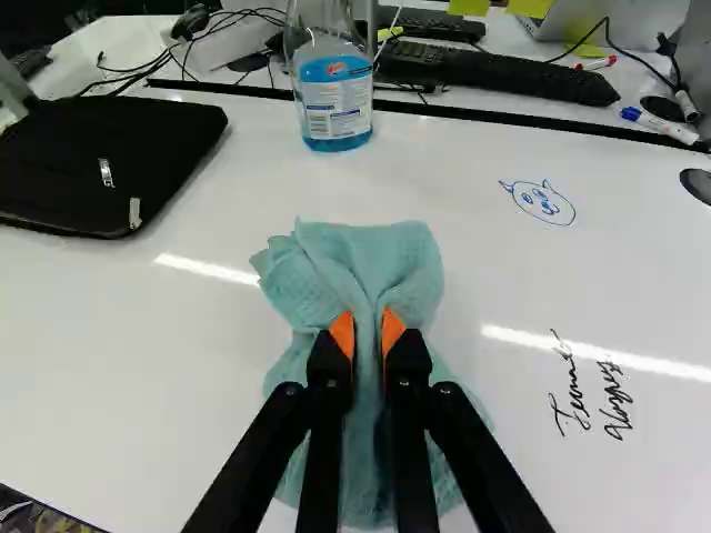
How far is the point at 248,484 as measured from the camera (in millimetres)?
87

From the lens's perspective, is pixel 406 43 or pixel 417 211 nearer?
pixel 417 211

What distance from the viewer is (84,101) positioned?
15.36 inches

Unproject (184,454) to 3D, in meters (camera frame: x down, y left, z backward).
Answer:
(0.144, 0.146, -0.210)

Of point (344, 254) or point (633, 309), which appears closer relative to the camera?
point (344, 254)

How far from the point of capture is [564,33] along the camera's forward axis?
1.955ft

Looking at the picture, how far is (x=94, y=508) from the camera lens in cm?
18.9

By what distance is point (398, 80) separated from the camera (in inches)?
19.49

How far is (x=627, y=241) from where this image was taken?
12.71 inches

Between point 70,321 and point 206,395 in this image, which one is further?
point 70,321

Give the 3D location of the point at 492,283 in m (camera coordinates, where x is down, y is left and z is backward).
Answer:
(0.008, -0.140, -0.293)

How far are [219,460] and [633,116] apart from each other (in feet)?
2.48

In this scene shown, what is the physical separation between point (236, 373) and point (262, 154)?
0.32 m

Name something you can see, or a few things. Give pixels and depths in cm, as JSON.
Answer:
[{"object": "crumpled pale green cloth towel", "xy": [371, 260], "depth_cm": 18.9}, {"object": "blue cap", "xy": [631, 113], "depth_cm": 44.2}, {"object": "red cap", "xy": [611, 60], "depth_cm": 55.3}]

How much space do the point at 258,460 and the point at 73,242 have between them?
1.327 ft

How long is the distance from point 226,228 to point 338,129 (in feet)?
0.69

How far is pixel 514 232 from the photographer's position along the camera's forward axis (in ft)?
1.08

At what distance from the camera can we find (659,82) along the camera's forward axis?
20.95 inches
